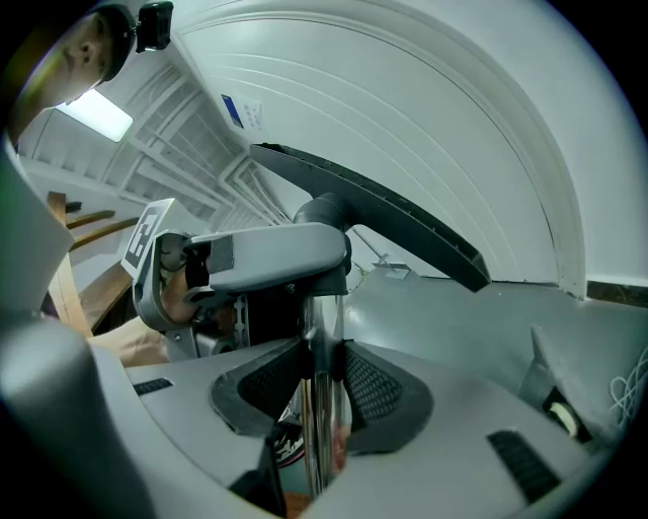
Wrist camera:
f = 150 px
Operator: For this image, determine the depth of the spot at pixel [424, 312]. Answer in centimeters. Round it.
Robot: Around 82 centimeters.
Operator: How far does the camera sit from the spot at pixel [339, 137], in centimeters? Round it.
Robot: Approximately 51 centimeters.
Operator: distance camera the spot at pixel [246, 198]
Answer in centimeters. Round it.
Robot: 232 centimeters from the camera.
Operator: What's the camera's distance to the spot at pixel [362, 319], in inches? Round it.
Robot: I'd estimate 57 inches.
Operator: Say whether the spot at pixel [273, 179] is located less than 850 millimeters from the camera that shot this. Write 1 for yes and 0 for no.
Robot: 0
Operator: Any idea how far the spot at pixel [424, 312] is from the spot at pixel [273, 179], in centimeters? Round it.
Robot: Approximately 220 centimeters.
